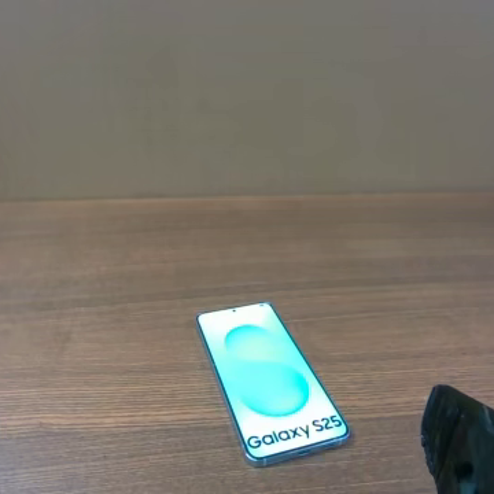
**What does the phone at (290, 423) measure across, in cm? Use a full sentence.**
Measured across, the phone at (290, 423) comes to 6.8 cm.

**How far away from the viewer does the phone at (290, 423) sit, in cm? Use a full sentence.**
The phone at (290, 423) is at a depth of 28.5 cm.

